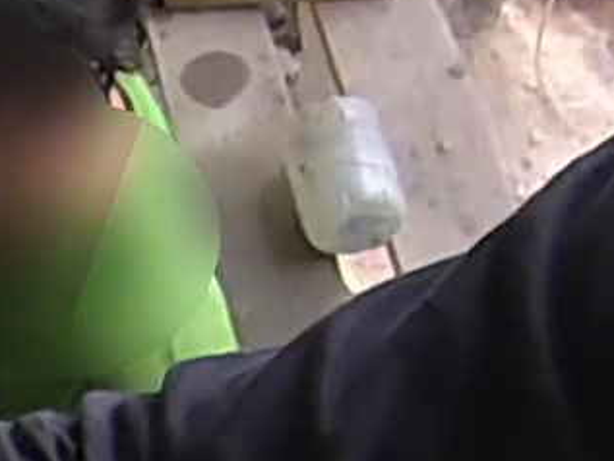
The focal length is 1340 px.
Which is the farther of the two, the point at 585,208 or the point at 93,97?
the point at 93,97

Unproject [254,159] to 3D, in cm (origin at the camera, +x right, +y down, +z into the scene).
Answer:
(-4.6, -6.2, 118.9)

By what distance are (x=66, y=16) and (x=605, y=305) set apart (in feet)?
2.00

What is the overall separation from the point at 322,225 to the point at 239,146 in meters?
0.15

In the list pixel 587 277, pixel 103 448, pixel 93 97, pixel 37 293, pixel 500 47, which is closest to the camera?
pixel 587 277

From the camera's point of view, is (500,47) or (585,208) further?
(500,47)

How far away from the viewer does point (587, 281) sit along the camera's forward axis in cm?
28.5

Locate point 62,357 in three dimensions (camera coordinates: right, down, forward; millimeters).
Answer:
(-233, 121, 1268)

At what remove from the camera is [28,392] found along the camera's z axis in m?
1.30

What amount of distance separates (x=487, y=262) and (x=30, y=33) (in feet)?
1.95

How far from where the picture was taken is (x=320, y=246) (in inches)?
43.27

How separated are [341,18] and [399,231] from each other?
25.3cm

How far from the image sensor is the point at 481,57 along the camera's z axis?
110.58 inches

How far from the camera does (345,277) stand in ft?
3.70

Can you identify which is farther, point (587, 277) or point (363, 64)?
point (363, 64)

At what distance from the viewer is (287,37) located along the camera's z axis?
2.74 m

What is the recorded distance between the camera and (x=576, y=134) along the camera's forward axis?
2849mm

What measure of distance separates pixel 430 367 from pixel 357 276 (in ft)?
2.76

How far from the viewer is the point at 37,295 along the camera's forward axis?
3.911 ft

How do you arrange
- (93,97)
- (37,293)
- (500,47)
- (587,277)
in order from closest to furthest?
1. (587,277)
2. (93,97)
3. (37,293)
4. (500,47)

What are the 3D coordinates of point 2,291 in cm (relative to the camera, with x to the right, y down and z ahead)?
(-27.3, 5.4, 119.0)

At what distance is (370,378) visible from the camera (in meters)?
0.30

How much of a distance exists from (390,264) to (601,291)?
2.766 ft
